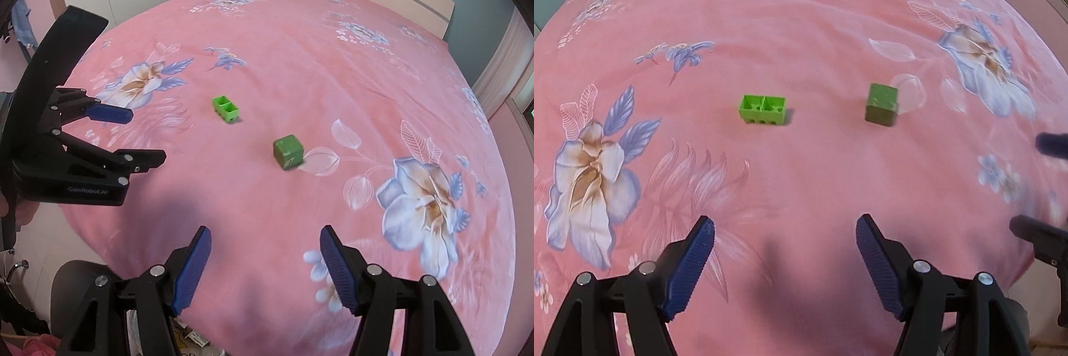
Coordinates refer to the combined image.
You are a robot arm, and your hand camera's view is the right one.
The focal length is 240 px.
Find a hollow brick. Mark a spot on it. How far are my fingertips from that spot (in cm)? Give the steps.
Where the fingertips would meet: pixel (787, 220), depth ~ 13.1 cm
Hollow brick: pixel (763, 108), depth ~ 22.5 cm
Forward = object depth - fingertip depth = 22.5 - 13.1 = 9.4 cm
Right of the fingertips ~ -2.2 cm
Down from the fingertips ~ -8.2 cm
Distance = sqrt(forward**2 + right**2 + down**2) = sqrt(9.4**2 + (-2.2)**2 + (-8.2)**2) = 12.7 cm
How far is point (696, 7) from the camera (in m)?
0.34
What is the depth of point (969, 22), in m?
0.30
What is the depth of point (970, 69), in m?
0.25
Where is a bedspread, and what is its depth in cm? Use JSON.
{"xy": [785, 16], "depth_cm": 30.6}
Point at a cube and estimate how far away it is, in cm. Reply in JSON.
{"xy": [880, 104], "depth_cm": 21.2}
